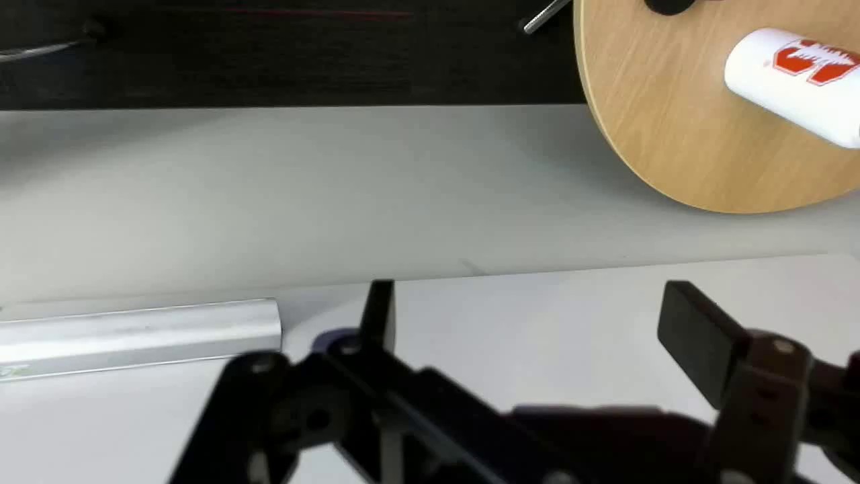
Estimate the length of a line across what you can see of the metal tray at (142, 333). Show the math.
Actual size ≈ 6.1 cm
Opposite edges: (137, 310), (141, 364)
Apparent size = √((141 - 137)² + (364 - 310)²) = 54 px
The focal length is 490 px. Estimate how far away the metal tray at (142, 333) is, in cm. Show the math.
Distance from the camera = focal length × actual size / apparent size = 490 × 6.1 / 54 = 55.4 cm
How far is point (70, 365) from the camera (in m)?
0.542
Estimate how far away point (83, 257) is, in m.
0.720
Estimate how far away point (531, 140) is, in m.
1.122
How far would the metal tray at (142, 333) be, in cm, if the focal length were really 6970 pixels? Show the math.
Distance from the camera = focal length × actual size / apparent size = 6970 × 6.1 / 54 = 787.4 cm
